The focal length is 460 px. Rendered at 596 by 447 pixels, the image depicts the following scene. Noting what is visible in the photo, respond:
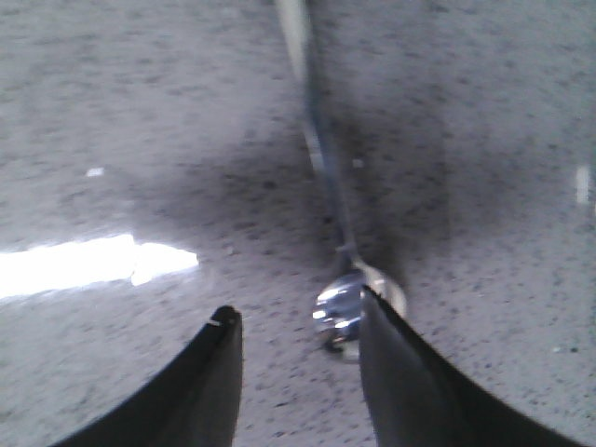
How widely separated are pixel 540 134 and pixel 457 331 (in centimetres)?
8.7

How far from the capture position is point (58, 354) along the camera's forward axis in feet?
0.580

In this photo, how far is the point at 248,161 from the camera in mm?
172

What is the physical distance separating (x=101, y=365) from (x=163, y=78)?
0.112m

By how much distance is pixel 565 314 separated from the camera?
7.88 inches

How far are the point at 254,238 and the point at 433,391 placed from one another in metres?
0.112

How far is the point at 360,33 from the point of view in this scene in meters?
0.169

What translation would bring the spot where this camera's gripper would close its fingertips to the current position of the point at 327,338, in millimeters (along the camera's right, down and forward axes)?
(10, 20, 73)

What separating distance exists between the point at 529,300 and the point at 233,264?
0.415ft

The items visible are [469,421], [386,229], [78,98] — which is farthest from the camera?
[386,229]

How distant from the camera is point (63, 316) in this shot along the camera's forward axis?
17.4cm

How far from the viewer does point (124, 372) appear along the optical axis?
0.595 feet

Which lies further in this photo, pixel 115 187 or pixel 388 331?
pixel 115 187

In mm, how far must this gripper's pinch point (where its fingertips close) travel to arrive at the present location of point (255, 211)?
70

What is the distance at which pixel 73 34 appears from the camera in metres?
0.158

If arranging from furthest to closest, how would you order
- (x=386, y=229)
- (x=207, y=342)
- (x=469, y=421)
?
(x=386, y=229) > (x=207, y=342) > (x=469, y=421)

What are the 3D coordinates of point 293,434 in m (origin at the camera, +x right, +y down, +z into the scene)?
(-0.001, 0.094, 0.196)

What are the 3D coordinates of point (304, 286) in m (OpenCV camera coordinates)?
(0.004, 0.030, 0.184)

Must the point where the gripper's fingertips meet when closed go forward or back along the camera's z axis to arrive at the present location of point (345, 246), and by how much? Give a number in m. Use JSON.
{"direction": "forward", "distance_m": 0.066}

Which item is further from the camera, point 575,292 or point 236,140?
point 575,292

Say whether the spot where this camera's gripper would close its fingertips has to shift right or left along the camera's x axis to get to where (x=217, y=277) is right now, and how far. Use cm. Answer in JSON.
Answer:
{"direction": "left", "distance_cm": 3.3}

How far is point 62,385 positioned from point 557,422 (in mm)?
213

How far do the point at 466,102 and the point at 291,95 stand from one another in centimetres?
6.8

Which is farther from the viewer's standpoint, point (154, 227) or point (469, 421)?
point (154, 227)

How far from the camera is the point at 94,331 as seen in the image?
17.7 cm

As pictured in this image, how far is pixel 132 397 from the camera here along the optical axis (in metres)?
0.076

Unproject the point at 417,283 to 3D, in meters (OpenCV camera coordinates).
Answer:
(0.051, 0.029, 0.190)
